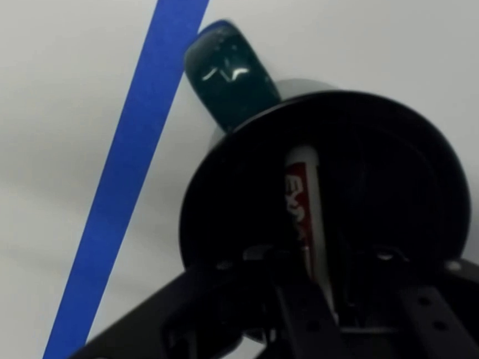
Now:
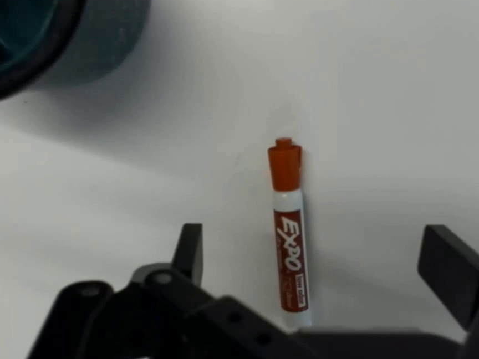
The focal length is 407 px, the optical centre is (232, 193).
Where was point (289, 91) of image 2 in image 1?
hidden
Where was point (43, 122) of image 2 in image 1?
hidden
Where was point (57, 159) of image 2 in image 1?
hidden
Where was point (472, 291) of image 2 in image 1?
on the gripper
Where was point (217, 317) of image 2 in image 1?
on the gripper
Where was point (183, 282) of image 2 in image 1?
on the gripper
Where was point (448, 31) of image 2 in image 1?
out of view
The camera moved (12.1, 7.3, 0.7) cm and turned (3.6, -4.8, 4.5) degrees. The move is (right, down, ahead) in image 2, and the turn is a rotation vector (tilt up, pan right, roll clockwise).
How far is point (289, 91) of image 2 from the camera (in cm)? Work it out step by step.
In image 1: hidden, so can't triangulate
Depth by eye ≈ 22.0 cm
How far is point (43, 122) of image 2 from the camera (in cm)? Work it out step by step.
In image 1: hidden, so can't triangulate
Depth by eye ≈ 23.3 cm
